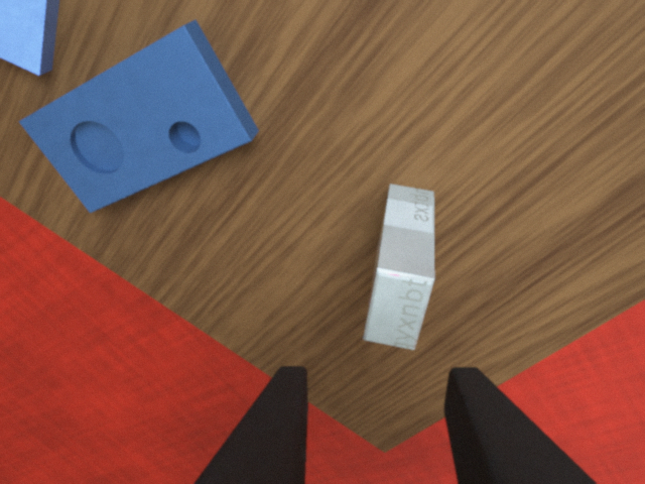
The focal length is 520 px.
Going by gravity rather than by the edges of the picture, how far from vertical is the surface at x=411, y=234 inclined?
0°
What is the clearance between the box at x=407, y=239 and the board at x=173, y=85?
5 cm
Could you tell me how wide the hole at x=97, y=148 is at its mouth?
2 cm
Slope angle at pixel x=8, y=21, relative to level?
0°
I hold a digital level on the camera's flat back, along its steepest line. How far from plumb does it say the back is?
56°
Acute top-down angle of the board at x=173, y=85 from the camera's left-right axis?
27°
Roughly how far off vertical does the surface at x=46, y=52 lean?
1°
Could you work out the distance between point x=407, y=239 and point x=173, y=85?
10 cm
